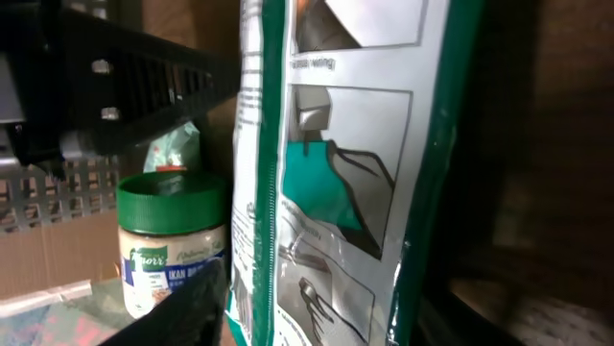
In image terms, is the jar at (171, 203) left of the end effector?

Yes

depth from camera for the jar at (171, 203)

About 17.7 centimeters

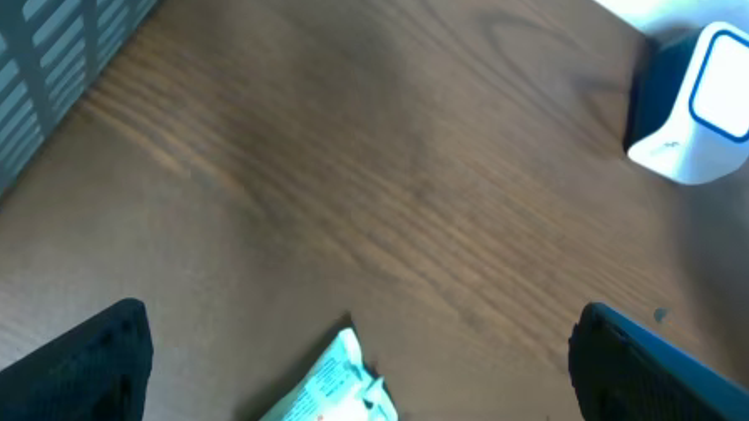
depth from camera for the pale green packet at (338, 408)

About 33.0 centimeters

